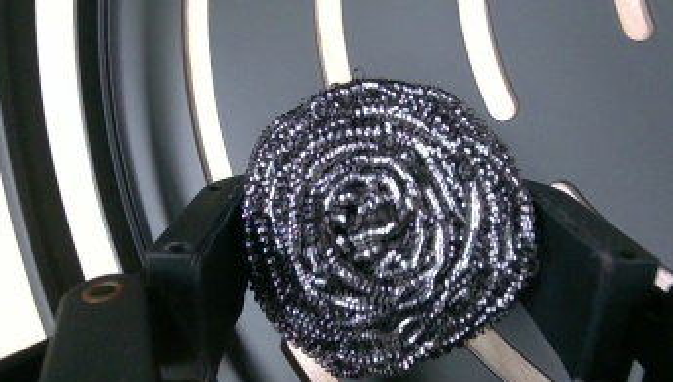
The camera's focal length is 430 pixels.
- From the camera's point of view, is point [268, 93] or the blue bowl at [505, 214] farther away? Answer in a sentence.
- I can't spot any blue bowl.
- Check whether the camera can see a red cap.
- No.
